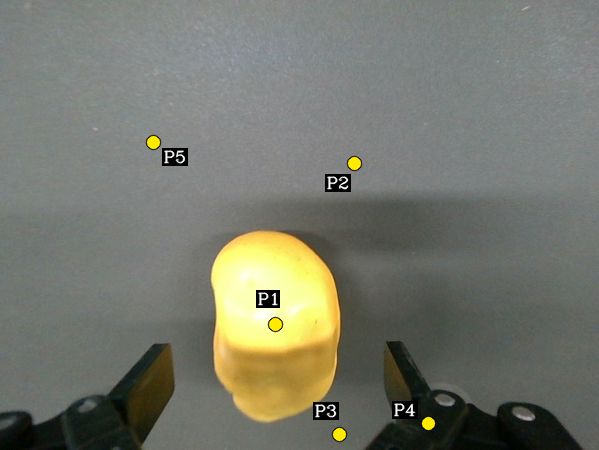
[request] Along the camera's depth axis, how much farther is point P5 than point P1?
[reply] 3.3 centimetres.
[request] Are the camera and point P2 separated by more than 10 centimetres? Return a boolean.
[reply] True
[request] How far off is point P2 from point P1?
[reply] 9.0 centimetres.
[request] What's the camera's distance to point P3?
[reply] 21.9 centimetres.
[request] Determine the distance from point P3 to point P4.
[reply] 14.4 centimetres.
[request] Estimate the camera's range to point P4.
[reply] 9.6 centimetres.
